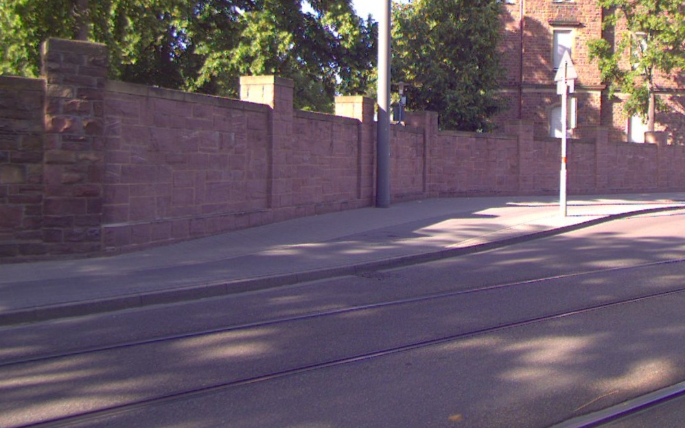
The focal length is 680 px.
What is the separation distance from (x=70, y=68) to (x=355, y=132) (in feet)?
27.9

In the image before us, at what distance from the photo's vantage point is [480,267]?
926 centimetres

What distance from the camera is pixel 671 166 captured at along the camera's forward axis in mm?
30698

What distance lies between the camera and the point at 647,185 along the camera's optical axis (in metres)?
29.3

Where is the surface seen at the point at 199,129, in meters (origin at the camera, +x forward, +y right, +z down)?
(11.17, -2.32, -1.33)

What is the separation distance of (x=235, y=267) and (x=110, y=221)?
7.06ft

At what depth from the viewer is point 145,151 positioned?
10.1 metres

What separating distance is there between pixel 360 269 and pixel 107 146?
12.5ft

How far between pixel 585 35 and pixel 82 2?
28381mm

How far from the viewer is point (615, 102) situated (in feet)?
140

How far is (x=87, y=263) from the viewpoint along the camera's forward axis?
343 inches

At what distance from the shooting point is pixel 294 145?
14.0m

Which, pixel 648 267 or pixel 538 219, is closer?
pixel 648 267

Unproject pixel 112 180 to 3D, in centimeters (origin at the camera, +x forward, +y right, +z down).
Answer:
(953, -315, -47)

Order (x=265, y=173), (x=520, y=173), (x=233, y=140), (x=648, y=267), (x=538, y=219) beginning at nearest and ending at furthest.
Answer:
(x=648, y=267), (x=233, y=140), (x=265, y=173), (x=538, y=219), (x=520, y=173)

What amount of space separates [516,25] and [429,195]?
1033 inches

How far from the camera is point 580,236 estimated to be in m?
12.5

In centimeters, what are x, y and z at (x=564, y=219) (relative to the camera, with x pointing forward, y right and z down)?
(1497, 501, 13)

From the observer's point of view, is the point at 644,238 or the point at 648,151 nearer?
the point at 644,238

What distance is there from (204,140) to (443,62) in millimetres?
16344

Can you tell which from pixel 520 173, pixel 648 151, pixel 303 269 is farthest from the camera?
pixel 648 151

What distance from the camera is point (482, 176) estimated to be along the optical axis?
22.9 m

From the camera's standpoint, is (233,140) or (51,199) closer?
(51,199)
